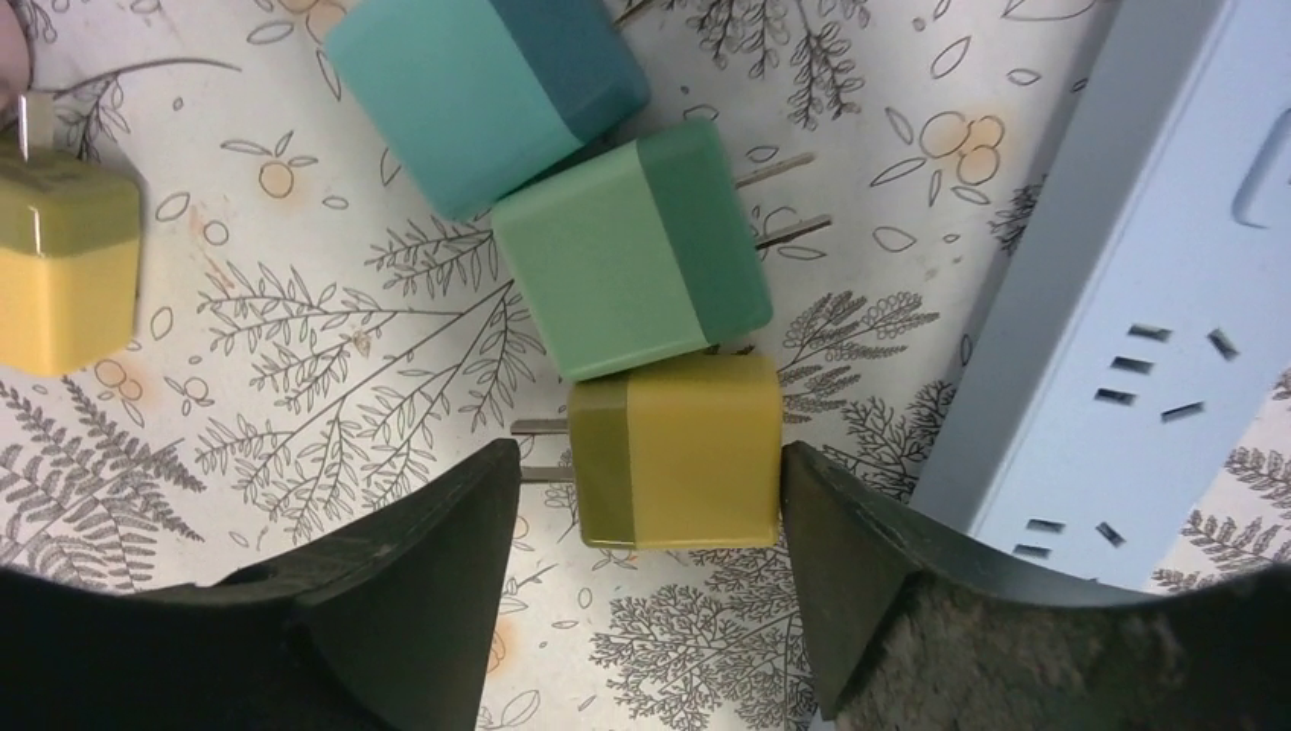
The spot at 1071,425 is 3.2cm above the tabletop.
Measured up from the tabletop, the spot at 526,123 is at 2.7cm.
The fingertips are 1.7cm off the tabletop.
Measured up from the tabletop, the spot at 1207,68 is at 3.2cm.
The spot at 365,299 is 0.0cm above the tabletop.
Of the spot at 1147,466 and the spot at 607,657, the spot at 607,657 is lower.
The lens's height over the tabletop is 14.7cm.
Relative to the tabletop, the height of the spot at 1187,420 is 2.9cm.
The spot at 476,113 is 2.6cm above the tabletop.
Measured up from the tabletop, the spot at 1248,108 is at 3.1cm.
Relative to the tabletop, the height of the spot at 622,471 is 3.2cm.
